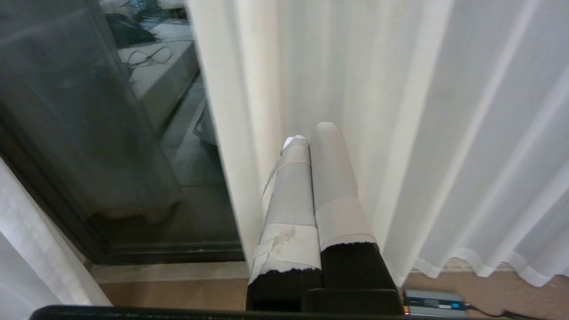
I need the actual distance from the point at (269,129) to the point at (442,18), not the on-screen one. Answer: 40.4cm
The point at (442,18): more than 22cm from the lens or not? Answer: Yes
Camera-to-point at (269,129) range? Answer: 66.9cm
Give the depth of the point at (534,167) relative to the camera. Answer: 84.0cm
How much distance lies between the point at (534,167) and the point at (349,101), point to point? Answer: 64.1cm
